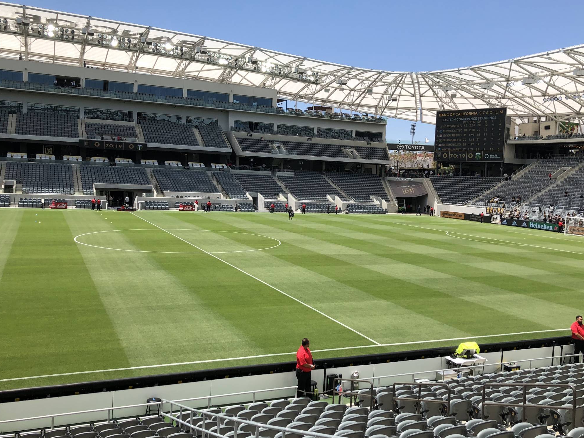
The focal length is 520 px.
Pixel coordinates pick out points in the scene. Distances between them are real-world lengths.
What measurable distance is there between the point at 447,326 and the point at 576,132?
216 ft

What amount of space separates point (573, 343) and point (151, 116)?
62659mm

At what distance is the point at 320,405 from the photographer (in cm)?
961

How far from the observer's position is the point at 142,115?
225 feet

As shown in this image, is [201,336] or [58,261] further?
[58,261]

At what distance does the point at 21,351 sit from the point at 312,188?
5735cm

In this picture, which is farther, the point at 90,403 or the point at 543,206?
the point at 543,206

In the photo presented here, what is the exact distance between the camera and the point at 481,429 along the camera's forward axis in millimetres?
7726

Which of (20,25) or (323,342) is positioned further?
(20,25)

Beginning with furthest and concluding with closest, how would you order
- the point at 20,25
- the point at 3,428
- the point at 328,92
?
the point at 328,92, the point at 20,25, the point at 3,428

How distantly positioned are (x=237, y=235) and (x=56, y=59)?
1714 inches

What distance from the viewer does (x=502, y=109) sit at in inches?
2469

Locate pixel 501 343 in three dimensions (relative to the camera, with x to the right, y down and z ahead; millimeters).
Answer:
(5592, 3329, 13889)

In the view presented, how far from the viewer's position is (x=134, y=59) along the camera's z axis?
205 ft

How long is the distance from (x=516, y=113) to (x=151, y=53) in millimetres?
49393

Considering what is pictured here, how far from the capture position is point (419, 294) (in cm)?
2132

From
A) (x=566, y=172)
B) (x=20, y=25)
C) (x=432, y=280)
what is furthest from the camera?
(x=566, y=172)

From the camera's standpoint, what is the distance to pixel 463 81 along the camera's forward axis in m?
62.0

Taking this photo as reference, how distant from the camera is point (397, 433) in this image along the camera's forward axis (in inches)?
290

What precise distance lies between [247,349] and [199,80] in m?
60.6

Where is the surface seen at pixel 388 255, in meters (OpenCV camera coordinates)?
(5.62, 2.15, 30.30)

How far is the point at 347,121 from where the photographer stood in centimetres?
7918

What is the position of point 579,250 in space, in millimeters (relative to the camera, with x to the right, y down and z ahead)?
(20299, 2249, 36592)
